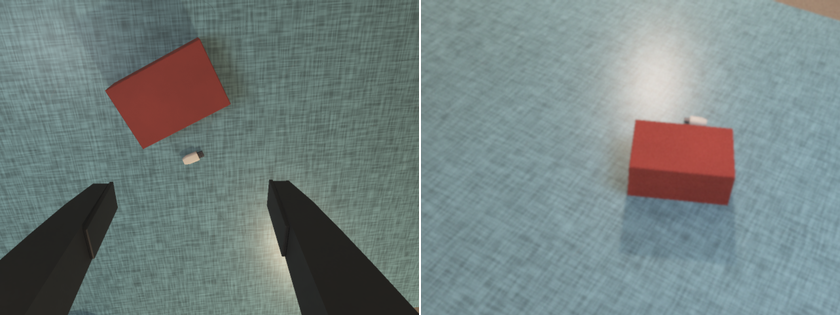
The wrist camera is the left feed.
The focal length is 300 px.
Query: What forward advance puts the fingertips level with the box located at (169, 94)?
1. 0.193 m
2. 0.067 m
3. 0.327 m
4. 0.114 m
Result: 1. 0.193 m
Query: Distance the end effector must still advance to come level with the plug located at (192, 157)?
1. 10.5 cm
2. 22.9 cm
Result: 2. 22.9 cm
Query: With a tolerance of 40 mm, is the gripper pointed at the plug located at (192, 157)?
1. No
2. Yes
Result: 1. No
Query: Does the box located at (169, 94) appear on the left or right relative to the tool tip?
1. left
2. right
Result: 1. left
